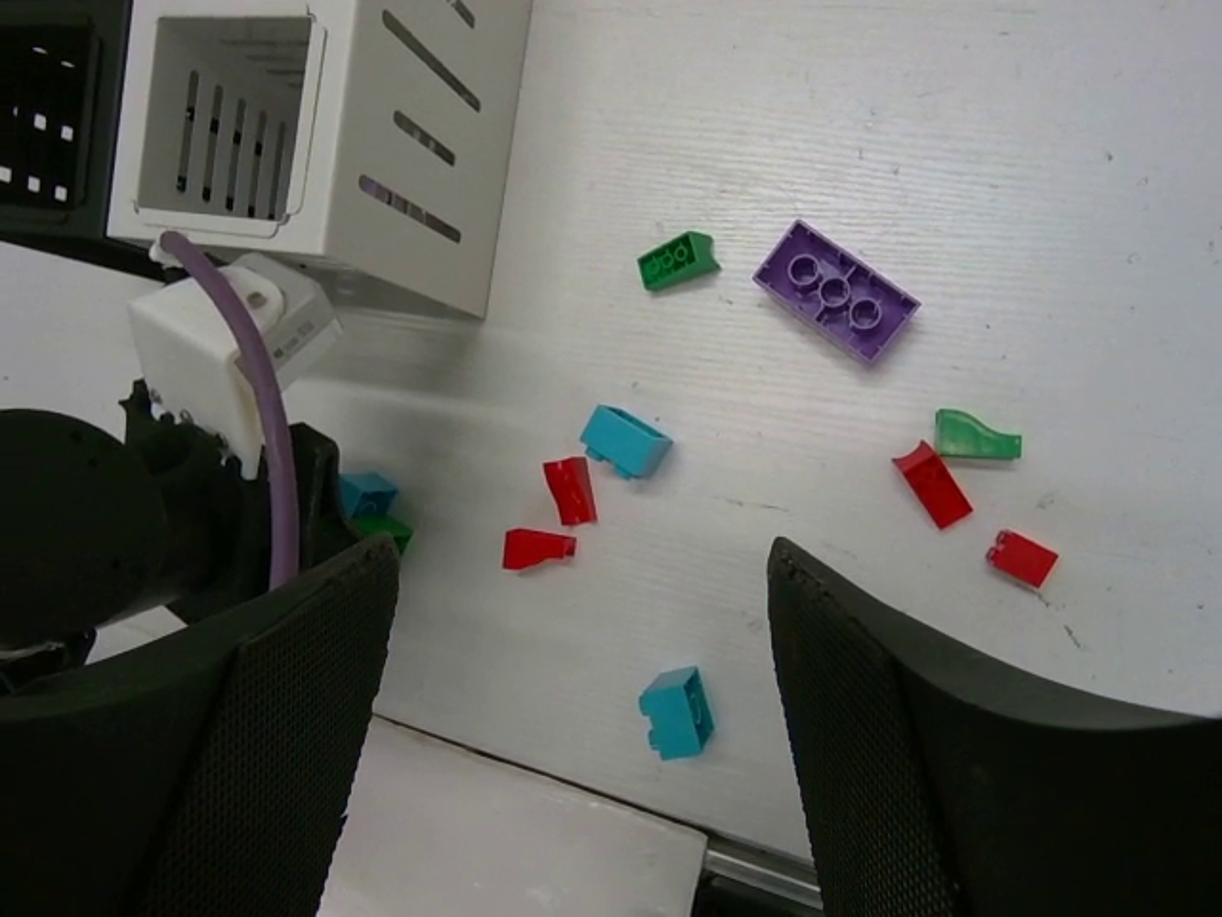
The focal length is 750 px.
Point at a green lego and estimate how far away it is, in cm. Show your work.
Pixel: (684, 258)
Endpoints: (640, 272), (710, 249)
Size in the image = sqrt((710 - 640)**2 + (272 - 249)**2) = 74 px
Actual size ~ 3.5 cm
Depth = focal length * actual size / size in the image = 750 * 3.5 / 74 = 35.5 cm
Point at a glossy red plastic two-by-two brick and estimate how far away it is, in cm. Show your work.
Pixel: (923, 467)
Endpoints: (913, 453), (957, 520)
Size in the image = sqrt((957 - 913)**2 + (520 - 453)**2) = 80 px
Actual size ~ 3.4 cm
Depth = focal length * actual size / size in the image = 750 * 3.4 / 80 = 31.9 cm
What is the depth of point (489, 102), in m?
0.359
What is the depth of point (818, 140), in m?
0.338
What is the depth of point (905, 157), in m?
0.327
